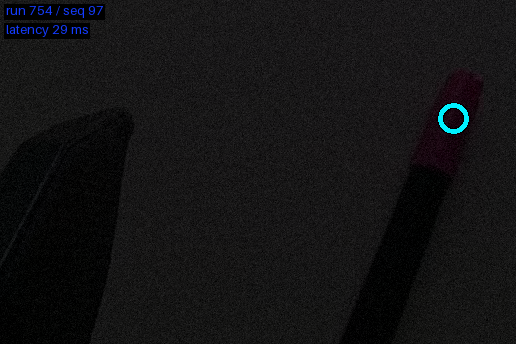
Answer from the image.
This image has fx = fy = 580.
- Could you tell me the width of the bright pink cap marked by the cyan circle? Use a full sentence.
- In reality, the bright pink cap marked by the cyan circle is 12mm wide.
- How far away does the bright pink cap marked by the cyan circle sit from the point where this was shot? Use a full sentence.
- The image puts the bright pink cap marked by the cyan circle at a depth of 166mm.
